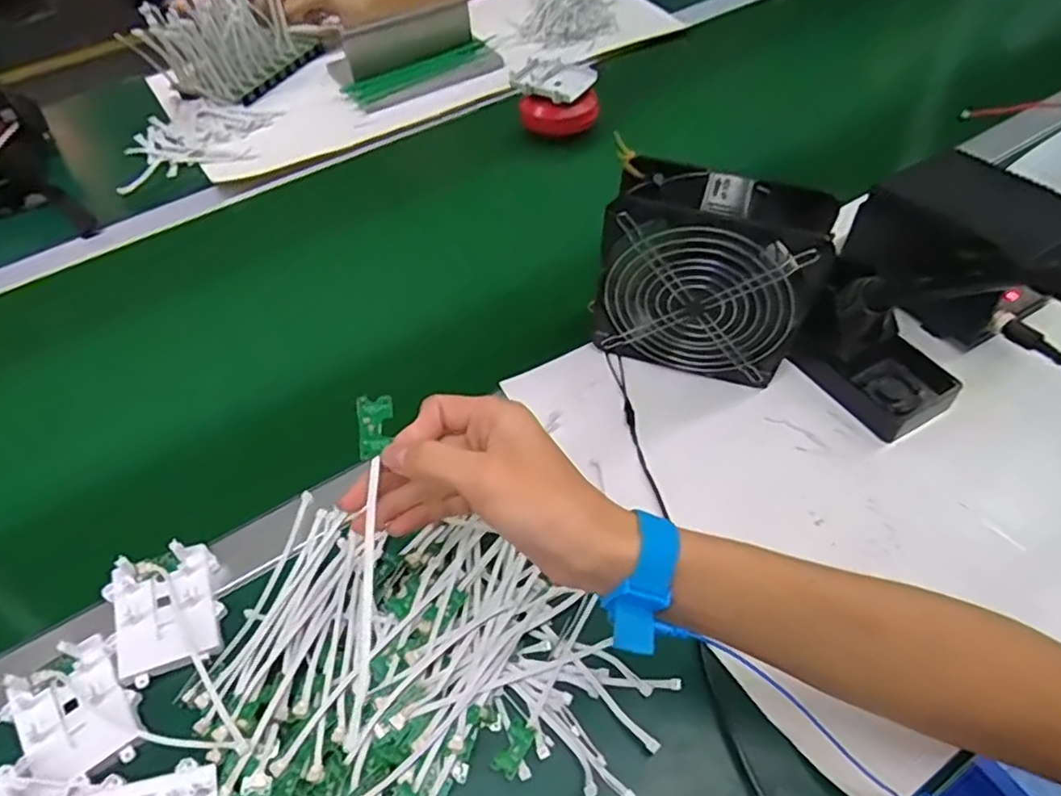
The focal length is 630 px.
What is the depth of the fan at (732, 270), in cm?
49.0
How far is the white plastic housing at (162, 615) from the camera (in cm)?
42.5
